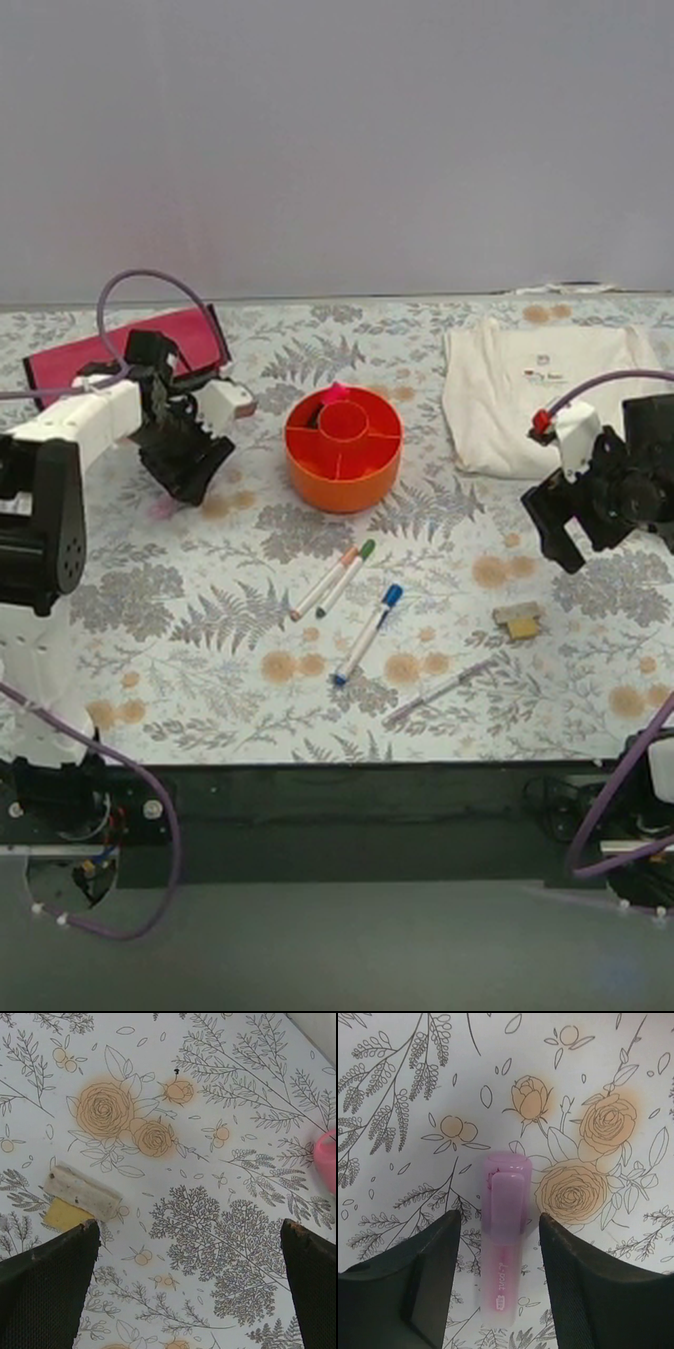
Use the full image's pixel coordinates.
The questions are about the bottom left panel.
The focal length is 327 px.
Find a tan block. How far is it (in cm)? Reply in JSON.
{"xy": [80, 1199], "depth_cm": 24.0}
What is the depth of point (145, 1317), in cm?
28.1
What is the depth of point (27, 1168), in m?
0.244
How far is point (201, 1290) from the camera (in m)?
0.278
